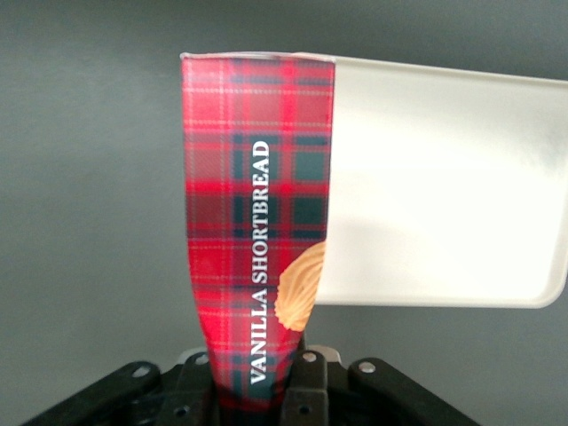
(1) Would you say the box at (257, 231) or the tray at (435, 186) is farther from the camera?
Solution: the tray
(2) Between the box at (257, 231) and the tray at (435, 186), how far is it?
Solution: 35 centimeters
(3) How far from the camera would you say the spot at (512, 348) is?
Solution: 44 centimeters
